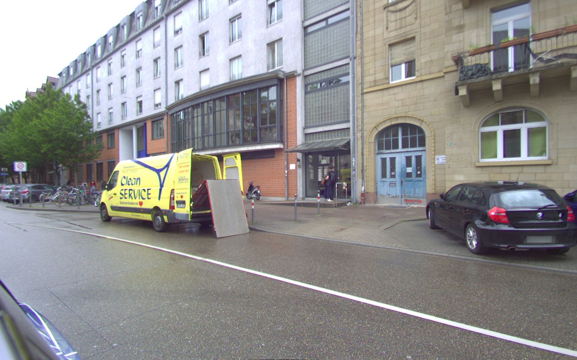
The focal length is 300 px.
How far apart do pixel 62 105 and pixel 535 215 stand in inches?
1475

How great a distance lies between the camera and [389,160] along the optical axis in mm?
14033

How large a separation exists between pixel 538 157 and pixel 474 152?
1.87 meters

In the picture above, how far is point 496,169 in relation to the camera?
1088 cm

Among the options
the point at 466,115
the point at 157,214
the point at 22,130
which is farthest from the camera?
the point at 22,130

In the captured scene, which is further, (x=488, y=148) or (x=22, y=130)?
(x=22, y=130)

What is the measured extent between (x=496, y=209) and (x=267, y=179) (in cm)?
1398

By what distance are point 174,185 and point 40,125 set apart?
32.8 meters

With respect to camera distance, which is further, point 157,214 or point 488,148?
point 488,148

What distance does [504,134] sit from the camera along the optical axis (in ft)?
36.0

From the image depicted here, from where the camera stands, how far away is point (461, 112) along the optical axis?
1155cm

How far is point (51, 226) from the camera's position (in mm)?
10878

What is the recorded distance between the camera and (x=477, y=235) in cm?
618

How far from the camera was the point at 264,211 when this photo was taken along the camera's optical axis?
1353 centimetres

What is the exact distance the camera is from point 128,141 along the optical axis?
112 feet

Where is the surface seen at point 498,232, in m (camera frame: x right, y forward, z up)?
(4.01, 5.60, -0.96)

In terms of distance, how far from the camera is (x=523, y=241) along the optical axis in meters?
5.42

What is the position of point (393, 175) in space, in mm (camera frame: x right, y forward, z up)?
(5093, 13958, 176)

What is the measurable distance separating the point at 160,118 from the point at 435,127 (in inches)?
913

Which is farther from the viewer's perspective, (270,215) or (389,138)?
(389,138)

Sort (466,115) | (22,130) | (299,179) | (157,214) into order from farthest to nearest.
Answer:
(22,130)
(299,179)
(466,115)
(157,214)

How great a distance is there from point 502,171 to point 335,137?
24.8 ft

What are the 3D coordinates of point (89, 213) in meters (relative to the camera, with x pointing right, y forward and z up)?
(-10.42, 16.05, -1.82)
